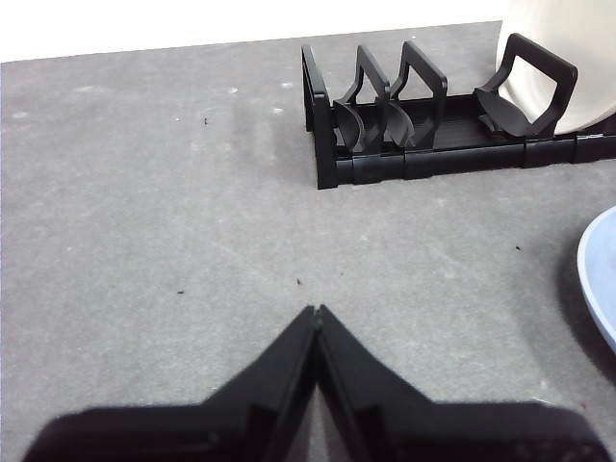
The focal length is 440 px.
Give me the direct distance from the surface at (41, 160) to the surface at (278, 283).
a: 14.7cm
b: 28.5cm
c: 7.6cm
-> b
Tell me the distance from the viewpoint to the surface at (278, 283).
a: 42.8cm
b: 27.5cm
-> b
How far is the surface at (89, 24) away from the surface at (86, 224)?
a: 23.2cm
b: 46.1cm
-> b
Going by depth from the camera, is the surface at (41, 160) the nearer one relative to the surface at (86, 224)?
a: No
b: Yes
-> a
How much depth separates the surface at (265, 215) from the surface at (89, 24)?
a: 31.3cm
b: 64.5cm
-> a
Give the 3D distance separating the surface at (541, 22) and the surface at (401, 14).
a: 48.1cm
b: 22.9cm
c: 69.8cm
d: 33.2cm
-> d
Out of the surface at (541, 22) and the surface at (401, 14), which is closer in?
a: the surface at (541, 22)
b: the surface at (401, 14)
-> a
